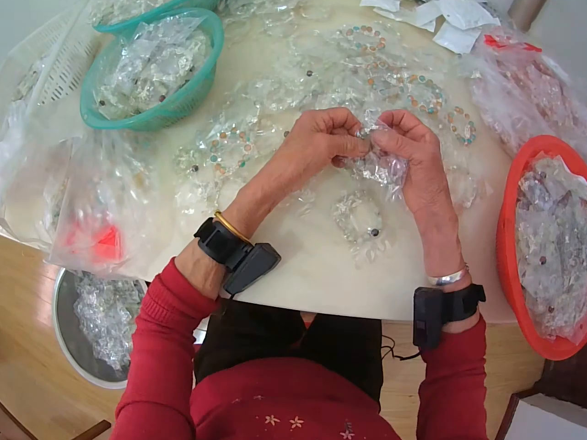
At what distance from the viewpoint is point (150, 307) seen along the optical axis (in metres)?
0.272

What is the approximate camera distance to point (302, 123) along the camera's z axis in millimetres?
279

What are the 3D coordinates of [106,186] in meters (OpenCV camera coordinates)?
(-0.273, -0.052, 0.344)

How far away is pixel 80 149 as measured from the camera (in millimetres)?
294

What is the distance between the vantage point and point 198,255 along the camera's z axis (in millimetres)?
285

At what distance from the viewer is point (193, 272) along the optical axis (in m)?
0.283

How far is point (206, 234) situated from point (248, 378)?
0.221m

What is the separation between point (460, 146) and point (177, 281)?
0.419m

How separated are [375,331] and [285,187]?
0.418 m

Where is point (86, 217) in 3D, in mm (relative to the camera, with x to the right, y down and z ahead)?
(-311, -6, 340)

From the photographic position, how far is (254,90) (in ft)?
1.249

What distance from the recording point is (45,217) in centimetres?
34.0

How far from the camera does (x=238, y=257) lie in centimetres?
30.7

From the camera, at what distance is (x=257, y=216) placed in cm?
29.6

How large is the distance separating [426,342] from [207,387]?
306 millimetres

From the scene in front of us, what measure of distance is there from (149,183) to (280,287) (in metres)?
0.236

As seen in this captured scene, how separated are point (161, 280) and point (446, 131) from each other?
0.427m

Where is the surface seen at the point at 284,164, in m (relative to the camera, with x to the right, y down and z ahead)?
(-0.009, -0.056, 0.276)
